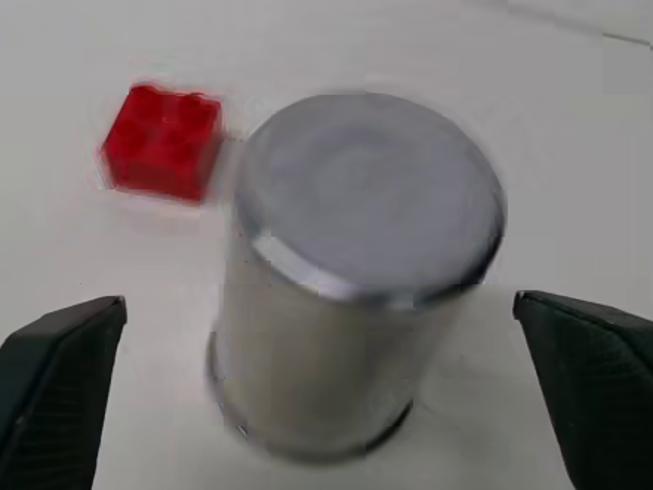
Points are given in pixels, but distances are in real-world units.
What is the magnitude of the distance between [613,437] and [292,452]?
0.091m

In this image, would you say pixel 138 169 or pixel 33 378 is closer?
pixel 33 378

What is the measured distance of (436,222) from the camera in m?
0.109

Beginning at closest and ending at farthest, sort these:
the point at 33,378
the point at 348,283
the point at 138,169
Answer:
1. the point at 33,378
2. the point at 348,283
3. the point at 138,169

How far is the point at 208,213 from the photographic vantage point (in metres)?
0.200

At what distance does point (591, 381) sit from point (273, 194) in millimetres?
59

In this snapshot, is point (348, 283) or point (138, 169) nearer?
point (348, 283)

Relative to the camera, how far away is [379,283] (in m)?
0.101

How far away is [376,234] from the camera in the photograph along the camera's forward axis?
10.6 cm

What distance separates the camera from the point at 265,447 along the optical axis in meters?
0.153

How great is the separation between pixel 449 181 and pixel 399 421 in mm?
76

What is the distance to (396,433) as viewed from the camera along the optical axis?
16.1cm

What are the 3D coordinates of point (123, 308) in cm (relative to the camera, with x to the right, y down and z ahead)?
(-3.5, 1.1, 9.8)

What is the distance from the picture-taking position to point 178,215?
199mm

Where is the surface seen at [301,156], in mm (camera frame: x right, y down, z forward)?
(-5, -17, 112)

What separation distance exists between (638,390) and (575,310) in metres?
0.020

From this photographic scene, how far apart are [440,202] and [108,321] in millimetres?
63

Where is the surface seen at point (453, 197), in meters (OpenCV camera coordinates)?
(0.024, -0.009, 0.113)

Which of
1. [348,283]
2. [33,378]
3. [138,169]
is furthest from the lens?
[138,169]

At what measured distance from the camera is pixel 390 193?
0.364 feet

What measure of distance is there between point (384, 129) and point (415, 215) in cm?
2.1

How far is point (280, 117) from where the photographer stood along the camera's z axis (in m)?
0.117
